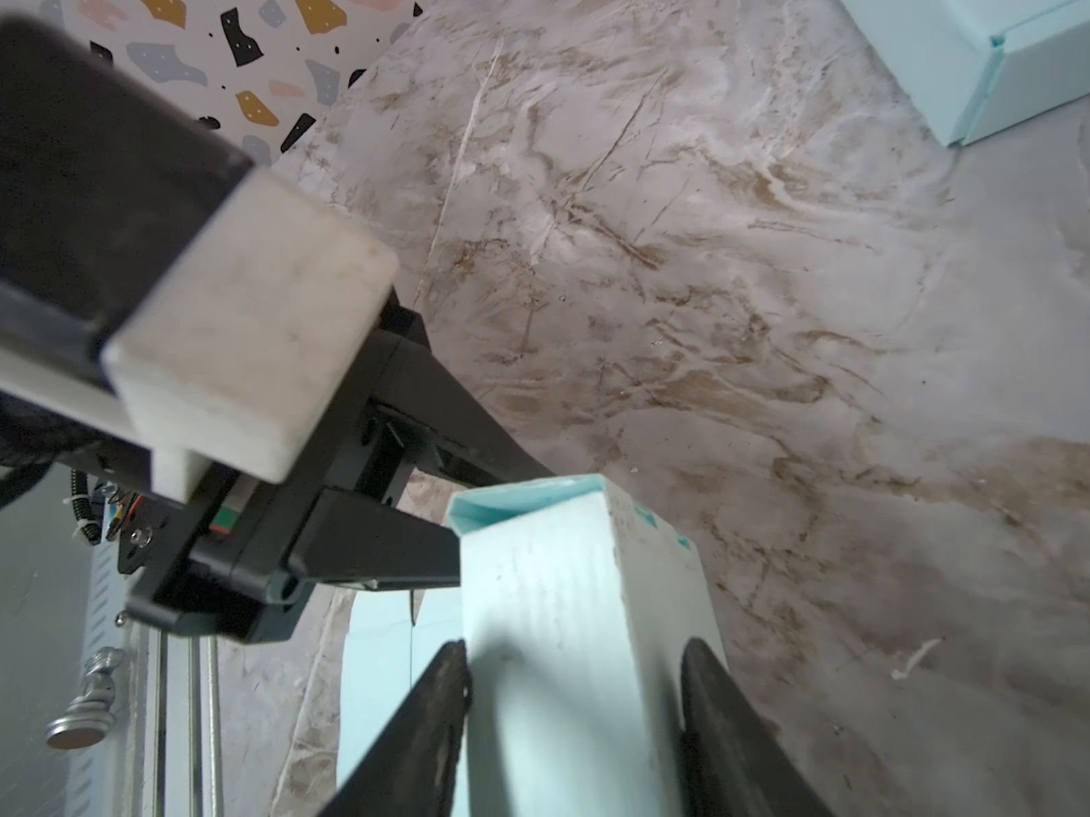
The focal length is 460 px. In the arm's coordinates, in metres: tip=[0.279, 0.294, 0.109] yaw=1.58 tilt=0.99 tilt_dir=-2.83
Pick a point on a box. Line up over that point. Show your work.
Box: pixel (987, 60)
Where the gripper would land: (568, 665)
Error right in the picture ≈ 0.140 m
Error up in the picture ≈ 0.176 m
Picture right, in the arm's axes = (cos(yaw), sin(yaw)) = (cos(1.58), sin(1.58)) = (-0.009, 1.000)
Picture up, in the arm's axes = (-sin(yaw), cos(yaw)) = (-1.000, -0.009)
Move = error right × picture right + error up × picture up = 0.140 × (-0.009, 1.000) + 0.176 × (-1.000, -0.009) = (-0.177, 0.138) m
Target = tip + move = (0.279, 0.294) + (-0.177, 0.138) = (0.102, 0.432) m
Length of the move = √((-0.177)² + 0.138²) = 0.224 m
Lined up already (within 0.02 m)? 0.224 ≥ 0.02, so no
